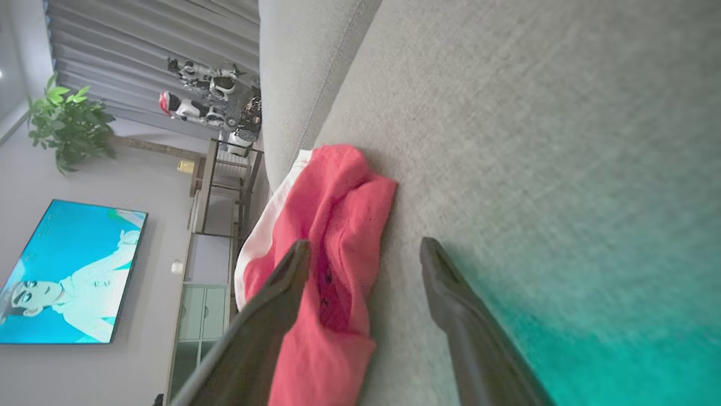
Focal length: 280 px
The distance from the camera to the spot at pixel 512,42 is 0.3 feet.
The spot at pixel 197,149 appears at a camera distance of 11.1 feet.
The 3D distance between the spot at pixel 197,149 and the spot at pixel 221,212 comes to 4.3 feet.
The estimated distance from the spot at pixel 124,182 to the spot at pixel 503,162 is 11.7 feet.
